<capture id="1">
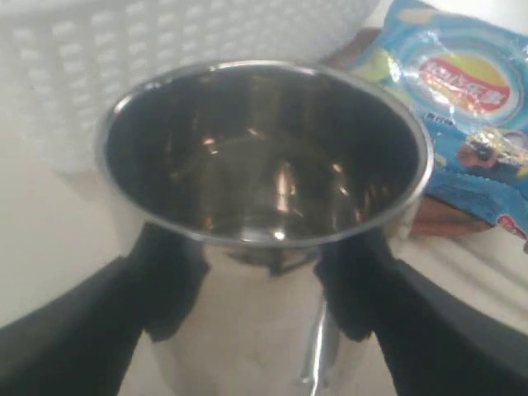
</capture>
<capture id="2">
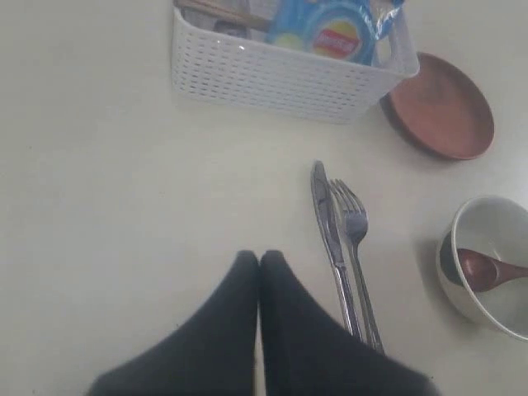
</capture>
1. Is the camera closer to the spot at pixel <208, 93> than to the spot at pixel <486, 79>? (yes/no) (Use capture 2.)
yes
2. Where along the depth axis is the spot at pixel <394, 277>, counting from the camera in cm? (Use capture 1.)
~10 cm
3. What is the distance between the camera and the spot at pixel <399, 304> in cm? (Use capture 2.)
~36 cm
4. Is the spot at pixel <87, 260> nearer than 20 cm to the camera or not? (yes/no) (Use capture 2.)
no
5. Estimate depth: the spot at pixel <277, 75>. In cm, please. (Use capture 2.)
~35 cm
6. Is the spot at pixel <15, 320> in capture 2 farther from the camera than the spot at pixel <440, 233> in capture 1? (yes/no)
yes
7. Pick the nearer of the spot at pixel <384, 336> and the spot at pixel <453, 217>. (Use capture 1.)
the spot at pixel <384, 336>
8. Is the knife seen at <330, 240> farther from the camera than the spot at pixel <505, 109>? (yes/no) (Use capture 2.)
no
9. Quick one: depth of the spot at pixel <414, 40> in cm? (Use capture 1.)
~24 cm
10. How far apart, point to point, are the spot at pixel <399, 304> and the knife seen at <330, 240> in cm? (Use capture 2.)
~8 cm
